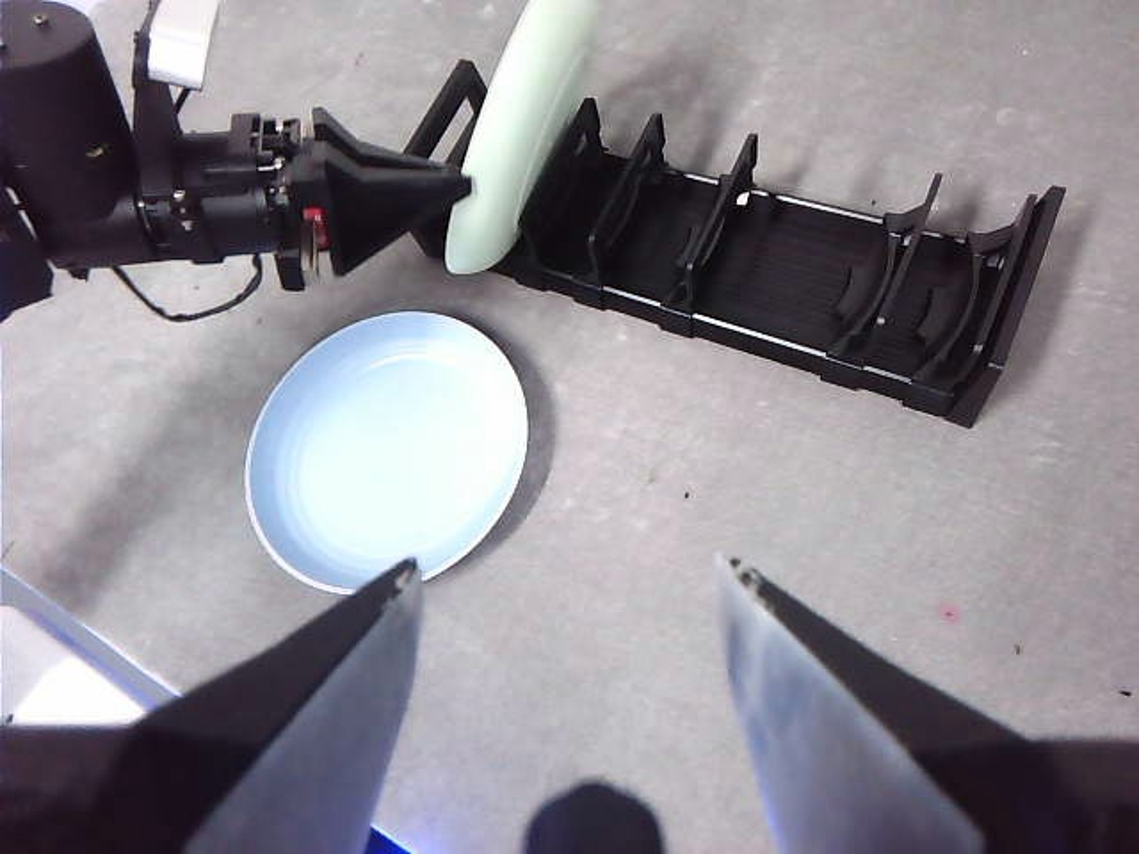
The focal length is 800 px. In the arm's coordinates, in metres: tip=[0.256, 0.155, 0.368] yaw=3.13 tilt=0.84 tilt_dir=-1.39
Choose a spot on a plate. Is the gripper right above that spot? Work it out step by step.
Plate: at (515, 123)
Going straight down, the gripper lands at: (704, 741)
Gap right in the image ≈ -0.073 m
Gap up in the image ≈ 0.290 m
Image right, in the arm's axes = (cos(yaw), sin(yaw)) = (cos(3.13), sin(3.13)) = (-1.000, 0.012)
Image up, in the arm's axes = (-sin(yaw), cos(yaw)) = (-0.012, -1.000)
Move = gap right * image right + gap up * image up = -0.073 * (-1.000, 0.012) + 0.290 * (-0.012, -1.000) = (0.070, -0.291) m
Goal = tip + move = (0.256, 0.155) + (0.070, -0.291) = (0.326, -0.136) m
Distance to move = sqrt(0.070^2 + (-0.291)^2) = 0.299 m
Lined up (within 0.02 m)? 0.299 >= 0.02, so no
